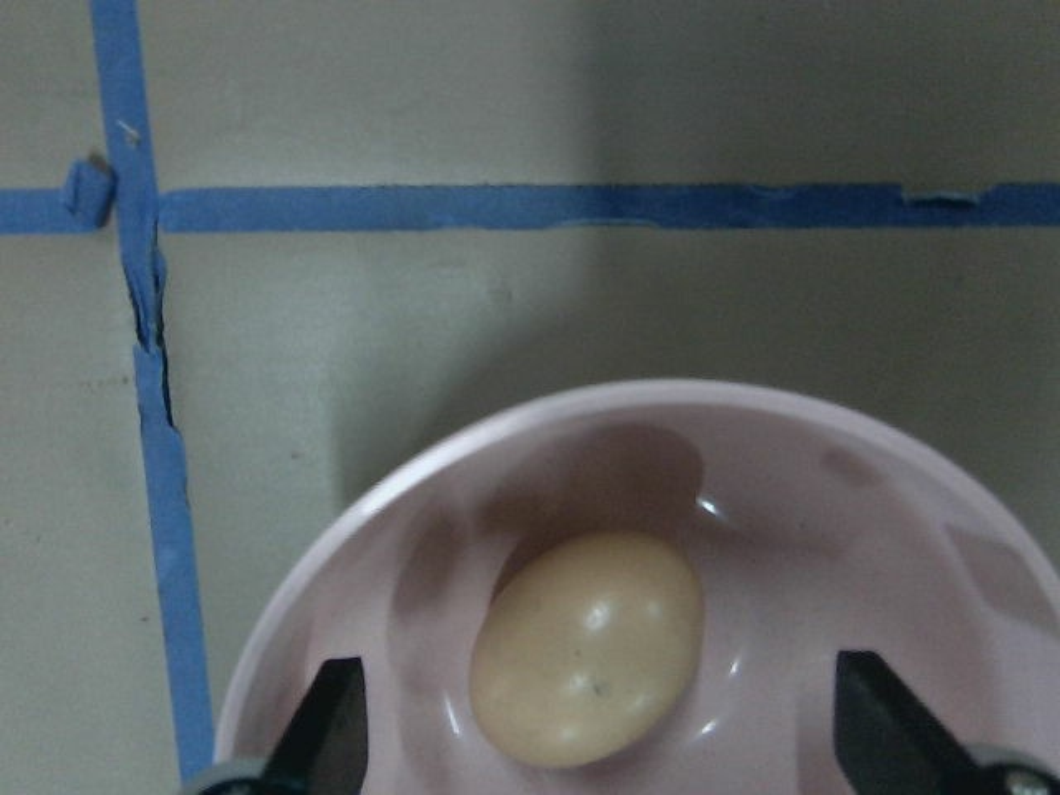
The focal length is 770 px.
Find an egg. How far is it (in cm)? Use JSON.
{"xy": [590, 638], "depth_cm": 16.2}
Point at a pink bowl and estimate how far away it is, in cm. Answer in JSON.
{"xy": [833, 537], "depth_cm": 17.5}
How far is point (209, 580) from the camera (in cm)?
19.2
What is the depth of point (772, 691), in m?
0.19
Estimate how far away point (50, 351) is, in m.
0.18
